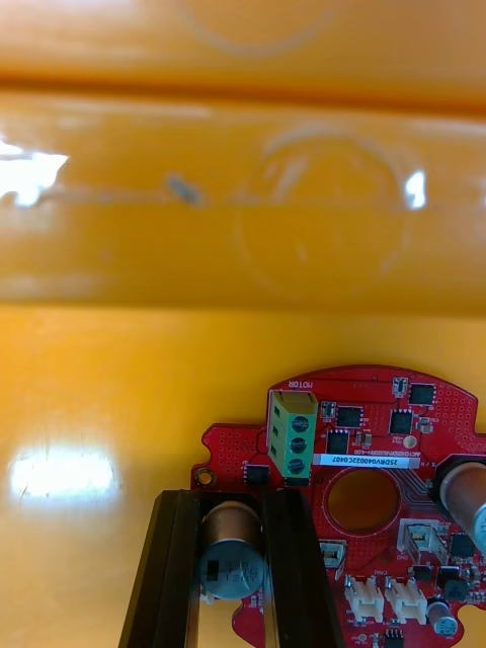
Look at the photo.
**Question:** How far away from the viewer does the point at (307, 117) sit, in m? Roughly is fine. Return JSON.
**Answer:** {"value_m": 0.09}

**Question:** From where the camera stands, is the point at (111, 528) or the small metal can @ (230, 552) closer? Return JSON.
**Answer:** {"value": "small metal can @ (230, 552)"}

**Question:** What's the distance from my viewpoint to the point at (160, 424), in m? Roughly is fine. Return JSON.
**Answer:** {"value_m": 0.10}

